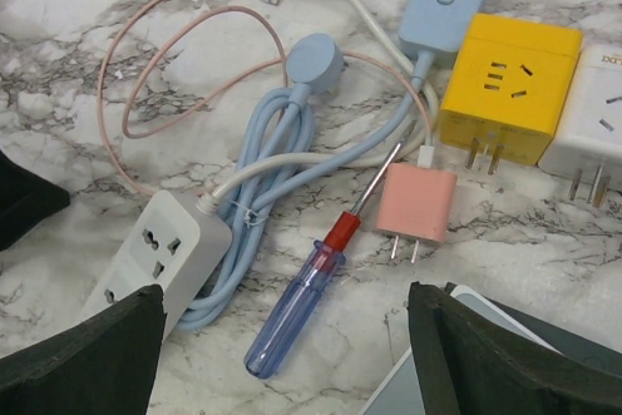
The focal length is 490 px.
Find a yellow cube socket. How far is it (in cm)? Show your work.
Location: (513, 69)
Endpoints: (488, 153), (528, 21)
Size in pixels = √((528 − 488)² + (153 − 21)²) = 138 px
Actual size ≈ 7.5 cm
Distance = focal length × actual size / size in pixels = 490 × 7.5 / 138 = 26.6 cm
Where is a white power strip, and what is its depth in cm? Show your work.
Location: (173, 247)
Endpoints: (122, 247), (195, 295)
Size in pixels = √((195 − 122)² + (295 − 247)²) = 87 px
Actual size ≈ 5.6 cm
Distance = focal length × actual size / size in pixels = 490 × 5.6 / 87 = 31.5 cm
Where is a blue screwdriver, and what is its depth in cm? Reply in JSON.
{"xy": [276, 336], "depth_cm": 31.1}
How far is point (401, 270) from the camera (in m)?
0.315
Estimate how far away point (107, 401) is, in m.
0.107
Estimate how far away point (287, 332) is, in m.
0.312
